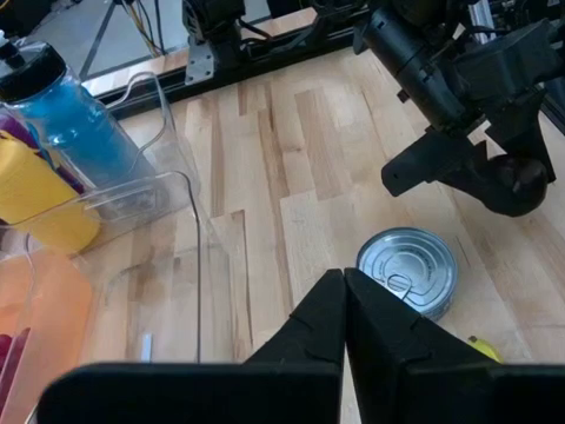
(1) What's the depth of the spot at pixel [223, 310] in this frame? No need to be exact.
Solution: roughly 38 cm
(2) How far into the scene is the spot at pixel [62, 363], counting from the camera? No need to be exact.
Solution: roughly 37 cm
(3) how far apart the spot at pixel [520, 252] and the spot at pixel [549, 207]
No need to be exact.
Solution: roughly 6 cm
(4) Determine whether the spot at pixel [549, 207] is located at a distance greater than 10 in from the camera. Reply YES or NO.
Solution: YES
